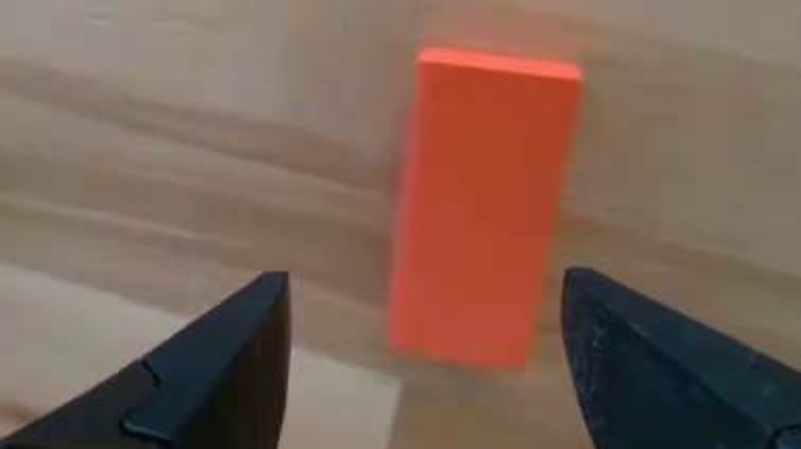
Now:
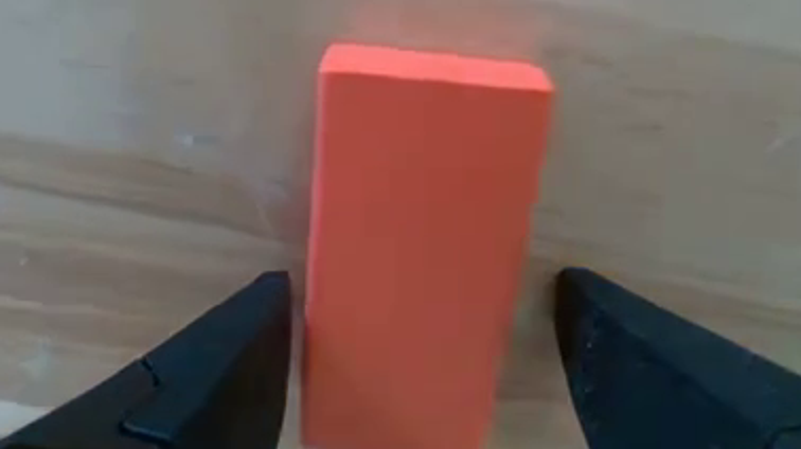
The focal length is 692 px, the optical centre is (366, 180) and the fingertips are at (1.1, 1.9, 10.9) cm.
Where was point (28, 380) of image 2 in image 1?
[189, 296]
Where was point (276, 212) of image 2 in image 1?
[380, 170]
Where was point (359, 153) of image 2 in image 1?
[442, 119]
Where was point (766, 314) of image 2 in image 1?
[760, 274]
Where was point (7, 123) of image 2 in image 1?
[191, 97]
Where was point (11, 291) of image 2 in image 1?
[182, 224]
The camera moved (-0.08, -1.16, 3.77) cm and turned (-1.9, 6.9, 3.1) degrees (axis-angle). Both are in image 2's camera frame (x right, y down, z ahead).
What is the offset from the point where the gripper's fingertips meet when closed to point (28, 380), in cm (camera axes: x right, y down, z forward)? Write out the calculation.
Same point in image 1: (189, 296)
Lens distortion: small
Corrected for the turn = (189, 296) rotated by (1.9, -6.9, -3.1) degrees = (104, 289)
Shift in y = 289 - 380 = -91 px
Pixels from centre = 289 - 180 = 109 px
Depth = (focal length * move down - pixels from centre * move ahead) / shift = (692 * (-1.16) - 109 * 3.77) / (-91) = (-802.72 - 410.93) / (-91) = -1213.65 / (-91) = 13.3 cm
Right of the camera = (x - centre x) * depth / focal length = (28 - 366) * 13.3 / 692 = -6.5 cm
Down from the camera = (y - centre y) * depth / focal length = (380 - 180) * 13.3 / 692 = 3.8 cm
From the fingertips = (right, down, depth) - fingertips = (-6.5, 3.8, 13.3) - (1.1, 1.9, 10.9) = (-7.6, 1.9, 2.4) cm
Would the fingertips close on that exact spot? no
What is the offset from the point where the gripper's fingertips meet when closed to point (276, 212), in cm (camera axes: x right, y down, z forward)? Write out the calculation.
Same point in image 1: (380, 170)
Lens distortion: small
Corrected for the turn = (380, 170) rotated by (1.9, -6.9, -3.1) degrees = (295, 148)
Shift in y = 148 - 212 = -64 px
Pixels from centre = 148 - 180 = -32 px
Depth = (focal length * move down - pixels from centre * move ahead) / shift = (692 * (-1.16) - (-32) * 3.77) / (-64) = (-802.72 - (-120.64)) / (-64) = -682.08 / (-64) = 10.7 cm
Right of the camera = (x - centre x) * depth / focal length = (276 - 366) * 10.7 / 692 = -1.4 cm
Down from the camera = (y - centre y) * depth / focal length = (212 - 180) * 10.7 / 692 = 0.5 cm
From the fingertips = (right, down, depth) - fingertips = (-1.4, 0.5, 10.7) - (1.1, 1.9, 10.9) = (-2.5, -1.4, -0.2) cm
Would the fingertips close on that exact spot? maybe
